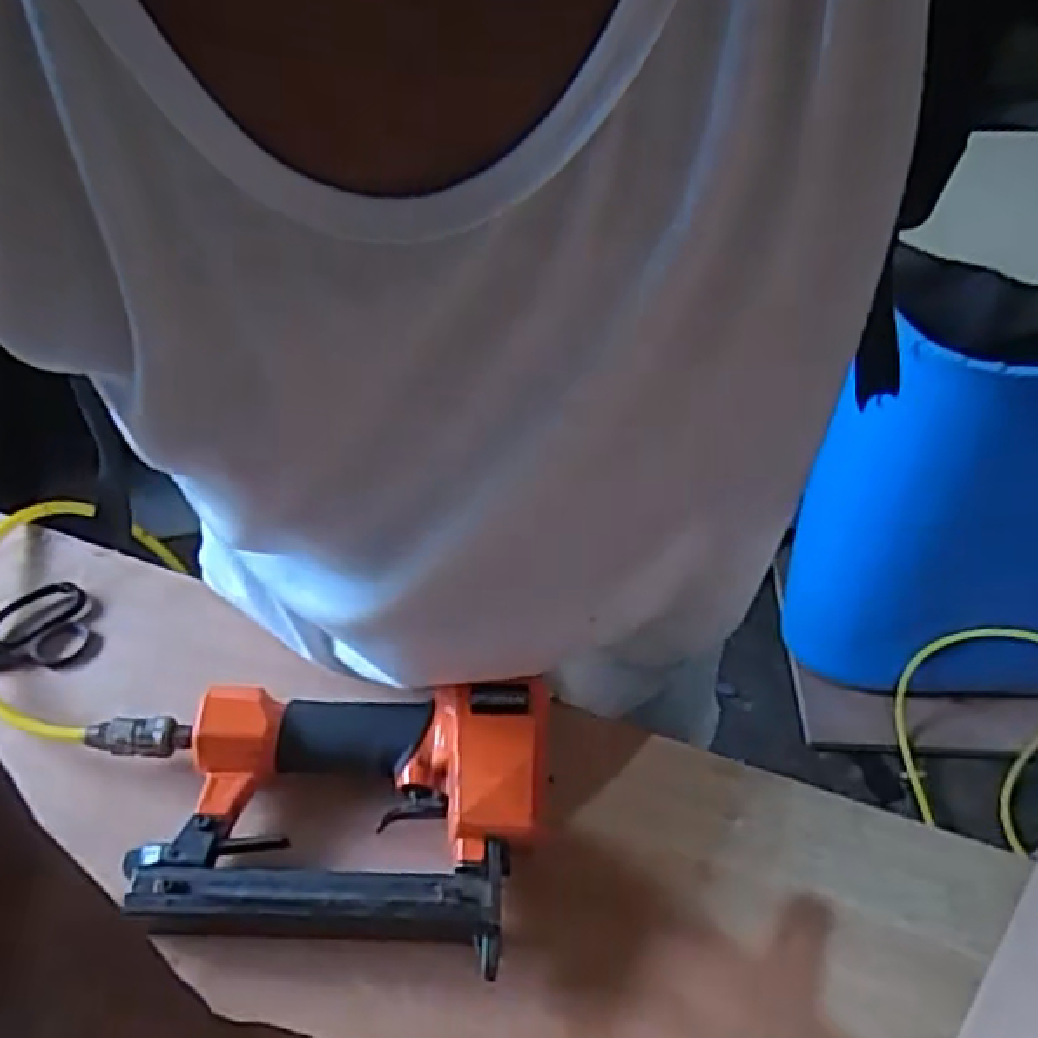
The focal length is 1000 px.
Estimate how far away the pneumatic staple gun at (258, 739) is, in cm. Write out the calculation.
Opposite edges: (89, 745), (545, 745)
True span ≈ 24.3 cm
Span in pixels = 545 - 89 = 456 px
Depth = focal length × true span / span in pixels = 1000 × 24.3 / 456 = 53.3 cm
